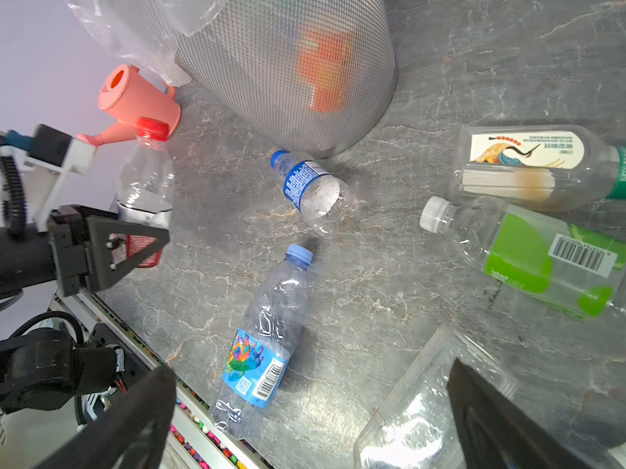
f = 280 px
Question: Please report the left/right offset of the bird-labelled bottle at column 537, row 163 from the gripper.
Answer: 18.3 centimeters to the right.

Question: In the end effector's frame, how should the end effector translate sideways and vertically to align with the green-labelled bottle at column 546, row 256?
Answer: 17.5 centimeters to the right; 2.9 centimeters down.

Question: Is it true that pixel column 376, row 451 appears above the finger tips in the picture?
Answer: No.

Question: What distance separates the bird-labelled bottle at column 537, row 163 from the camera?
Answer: 22.7 centimeters.

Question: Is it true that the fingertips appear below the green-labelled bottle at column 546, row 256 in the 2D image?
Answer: Yes.

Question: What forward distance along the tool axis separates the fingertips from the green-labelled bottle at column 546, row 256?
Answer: 11.1 centimeters.

